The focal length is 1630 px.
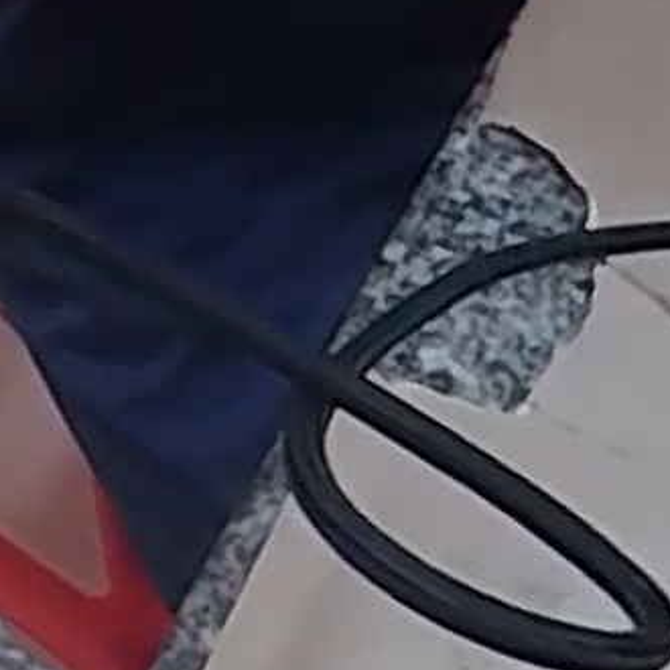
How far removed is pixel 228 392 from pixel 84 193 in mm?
96

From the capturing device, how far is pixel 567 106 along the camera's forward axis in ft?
1.413

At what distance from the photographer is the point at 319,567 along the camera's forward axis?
13.70 inches

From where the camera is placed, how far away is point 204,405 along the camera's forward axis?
0.603 m

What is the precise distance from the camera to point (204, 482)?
0.593 meters

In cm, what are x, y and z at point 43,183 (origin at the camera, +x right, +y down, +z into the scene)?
(-11.1, -5.7, 62.7)

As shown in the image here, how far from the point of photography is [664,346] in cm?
39.0

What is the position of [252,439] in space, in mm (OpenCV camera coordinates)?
(-30, 38, 590)

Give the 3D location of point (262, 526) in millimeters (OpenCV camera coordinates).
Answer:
(-16, 42, 356)

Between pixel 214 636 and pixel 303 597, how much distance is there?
2.1cm

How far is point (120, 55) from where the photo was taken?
1.929ft

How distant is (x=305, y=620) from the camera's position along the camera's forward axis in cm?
34.3

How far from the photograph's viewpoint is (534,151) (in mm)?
421

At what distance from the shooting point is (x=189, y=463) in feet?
1.952
